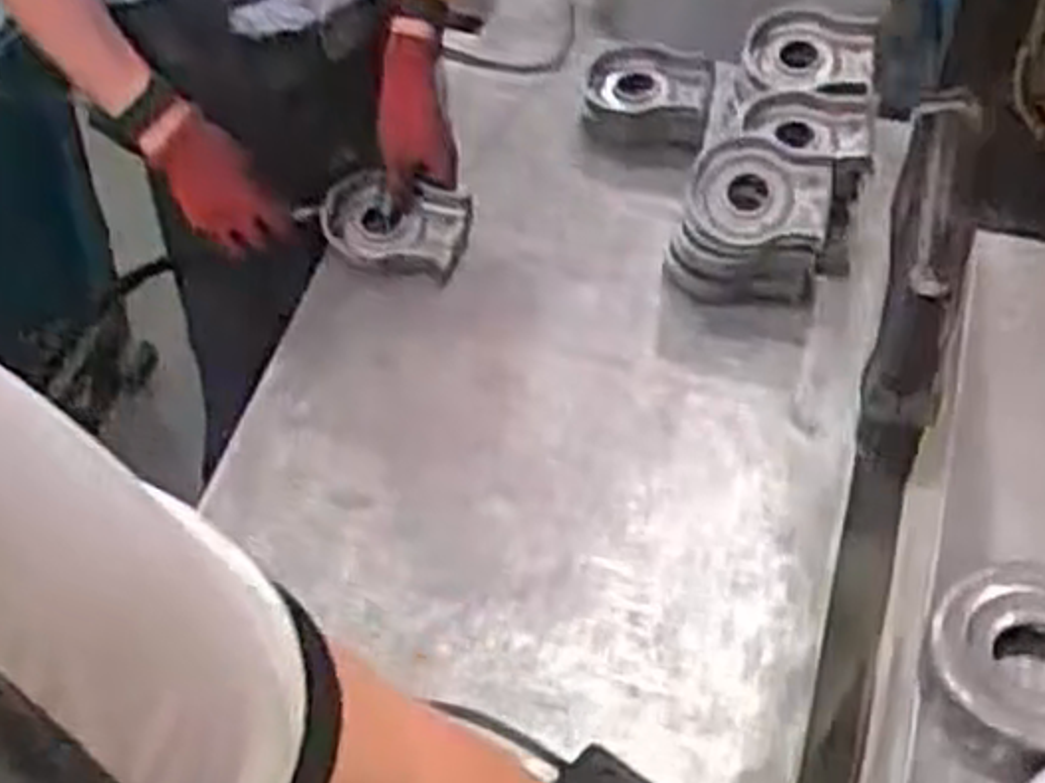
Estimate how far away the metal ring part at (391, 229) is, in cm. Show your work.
Edges: (317, 207), (468, 243)
Real span ≈ 14.3 cm
Span in pixels = √((468 - 317)² + (243 - 207)²) = 155 px
Focal length ≈ 1500 px
Distance from the camera = focal length × real span / span in pixels = 1500 × 14.3 / 155 = 138.4 cm
